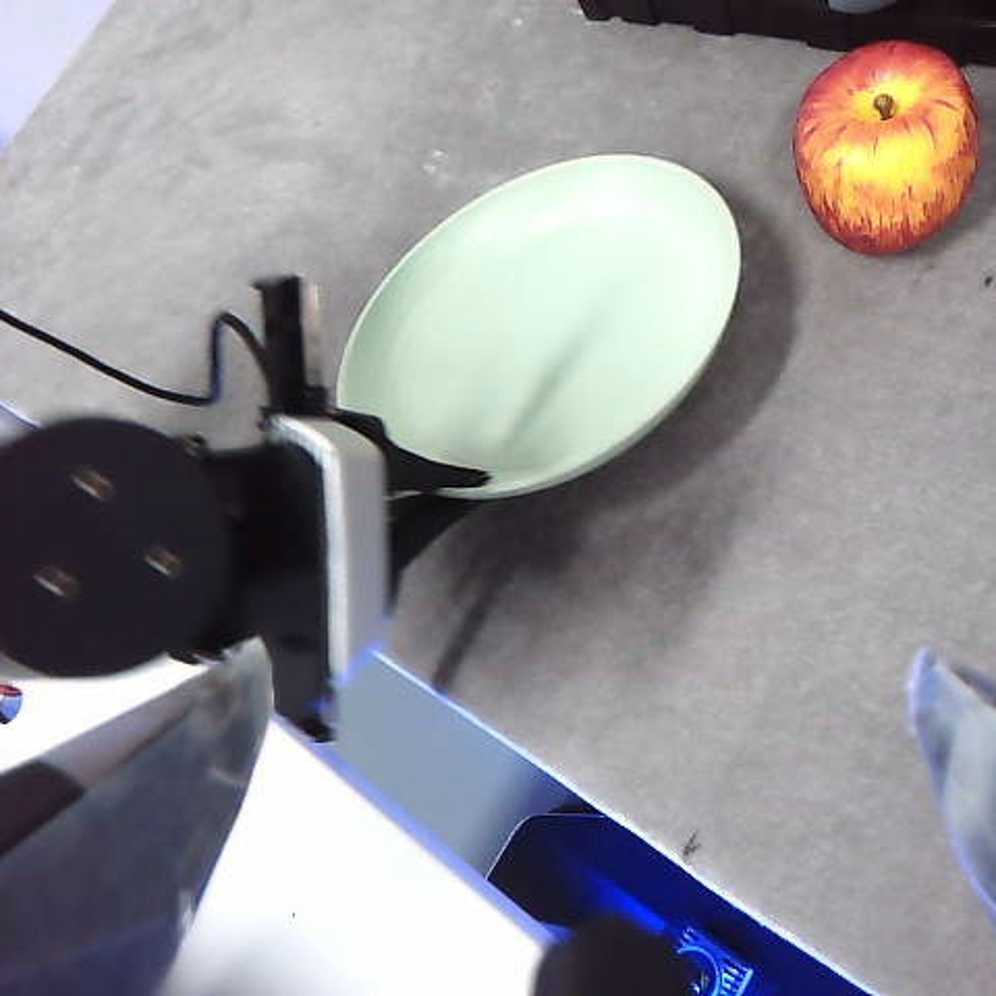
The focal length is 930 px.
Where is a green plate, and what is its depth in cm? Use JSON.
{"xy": [555, 316], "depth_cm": 45.0}
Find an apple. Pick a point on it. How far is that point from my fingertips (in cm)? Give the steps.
Where the fingertips would meet: at (596, 675), depth ≈ 13.4 cm
Apple: at (887, 119), depth ≈ 34.6 cm
Forward = object depth - fingertip depth = 34.6 - 13.4 = 21.2 cm
Right of the fingertips ≈ 10.7 cm
Down from the fingertips ≈ -16.4 cm
Distance = √(forward² + right² + down²) = √(21.2² + 10.7² + (-16.4)²) = 28.9 cm
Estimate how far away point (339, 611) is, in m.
0.263
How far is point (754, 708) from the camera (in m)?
0.347
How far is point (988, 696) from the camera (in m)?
0.117
